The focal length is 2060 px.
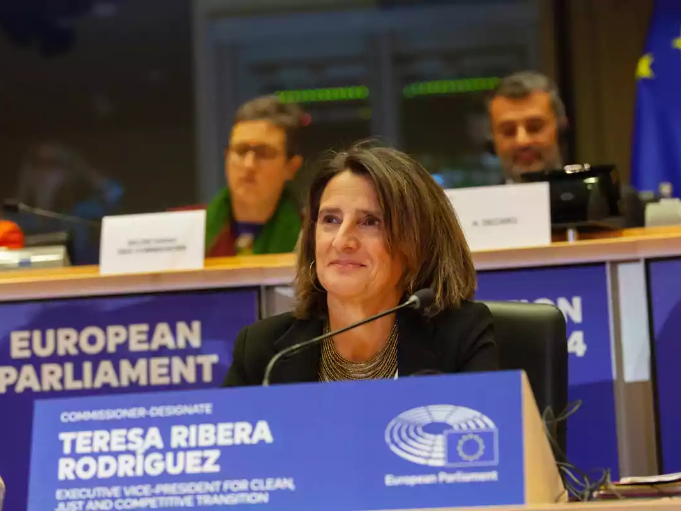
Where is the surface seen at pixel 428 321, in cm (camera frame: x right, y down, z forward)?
(18, 13, 420)

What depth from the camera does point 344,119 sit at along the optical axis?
1168 cm

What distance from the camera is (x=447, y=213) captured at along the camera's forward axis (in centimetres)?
435

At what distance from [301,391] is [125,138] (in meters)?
9.28

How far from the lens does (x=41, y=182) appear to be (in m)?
11.8

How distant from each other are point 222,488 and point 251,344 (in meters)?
1.74

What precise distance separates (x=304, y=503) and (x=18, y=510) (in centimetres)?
335

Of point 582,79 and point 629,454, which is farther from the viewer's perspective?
point 582,79

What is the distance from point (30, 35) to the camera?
1192 centimetres

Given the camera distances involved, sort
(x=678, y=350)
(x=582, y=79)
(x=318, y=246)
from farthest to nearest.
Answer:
(x=582, y=79)
(x=678, y=350)
(x=318, y=246)

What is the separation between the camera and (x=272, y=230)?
761cm

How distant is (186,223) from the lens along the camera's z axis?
6.21 metres

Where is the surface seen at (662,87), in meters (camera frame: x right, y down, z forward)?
(1.46, -0.76, 9.37)

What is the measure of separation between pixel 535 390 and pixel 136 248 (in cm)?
219

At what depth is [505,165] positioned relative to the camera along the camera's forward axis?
7584 mm

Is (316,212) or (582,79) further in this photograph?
(582,79)

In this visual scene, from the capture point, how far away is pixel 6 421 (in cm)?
593

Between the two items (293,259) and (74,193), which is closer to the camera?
(293,259)

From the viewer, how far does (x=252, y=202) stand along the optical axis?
7710 millimetres

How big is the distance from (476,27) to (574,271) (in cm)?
572

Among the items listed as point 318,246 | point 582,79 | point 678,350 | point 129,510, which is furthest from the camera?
point 582,79

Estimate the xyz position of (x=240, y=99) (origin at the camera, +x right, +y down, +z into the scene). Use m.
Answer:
(-0.57, -0.88, 11.68)

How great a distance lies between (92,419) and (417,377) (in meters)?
0.46
